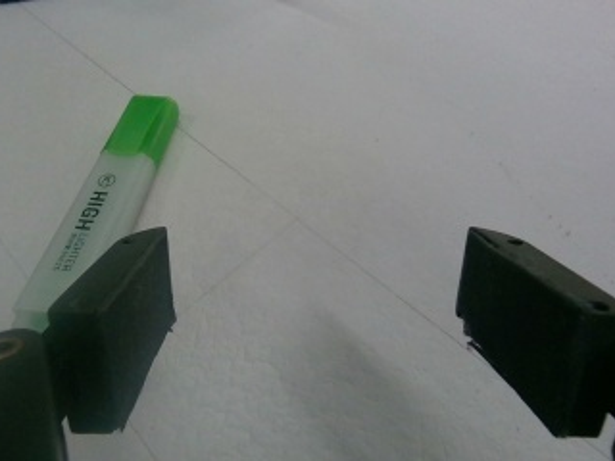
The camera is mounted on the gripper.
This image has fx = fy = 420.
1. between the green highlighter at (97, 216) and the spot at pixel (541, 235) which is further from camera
the spot at pixel (541, 235)
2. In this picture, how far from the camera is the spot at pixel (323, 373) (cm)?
14 cm
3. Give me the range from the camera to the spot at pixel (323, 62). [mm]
238 mm
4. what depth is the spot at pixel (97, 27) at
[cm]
25 cm
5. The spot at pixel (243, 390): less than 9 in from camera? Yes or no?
yes
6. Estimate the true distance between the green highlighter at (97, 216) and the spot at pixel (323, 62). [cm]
15 cm
